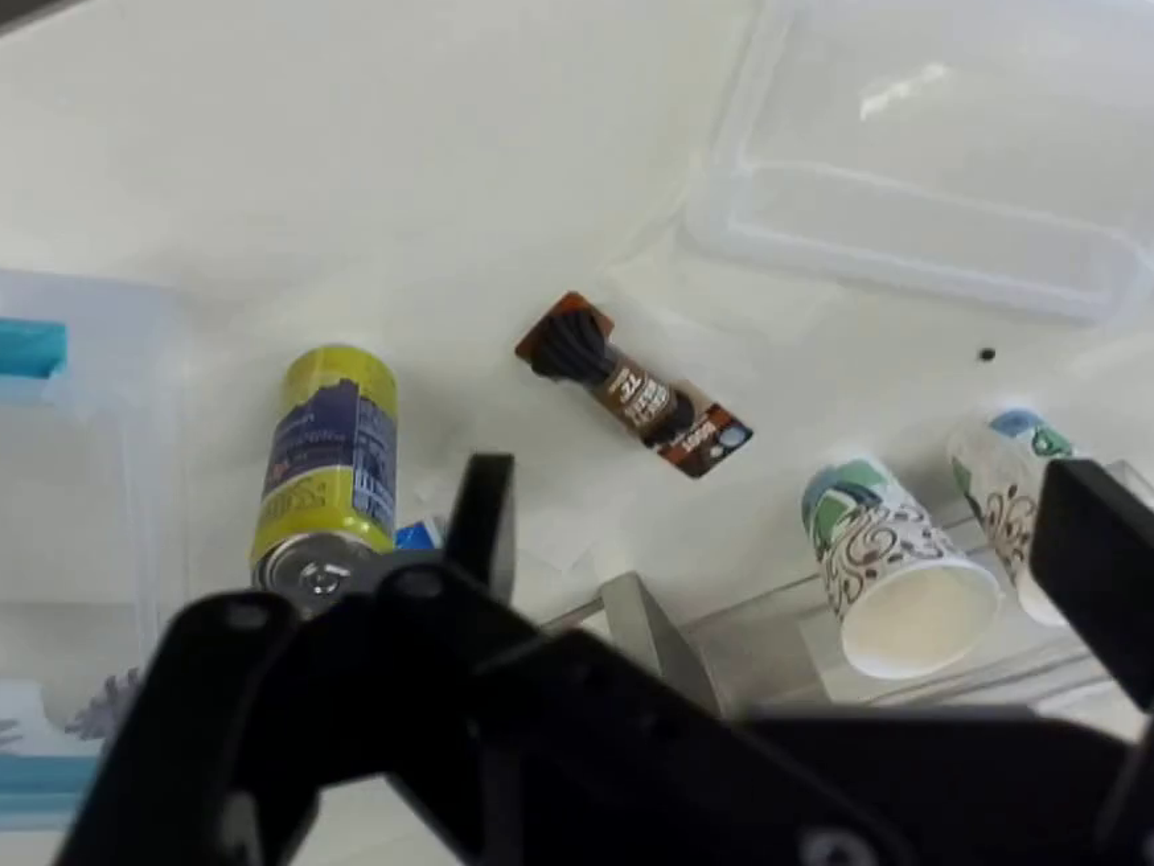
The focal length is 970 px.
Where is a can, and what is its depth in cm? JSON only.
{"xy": [327, 500], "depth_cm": 38.6}
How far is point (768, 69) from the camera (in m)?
0.446
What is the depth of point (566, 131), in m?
0.448
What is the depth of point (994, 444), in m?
0.555
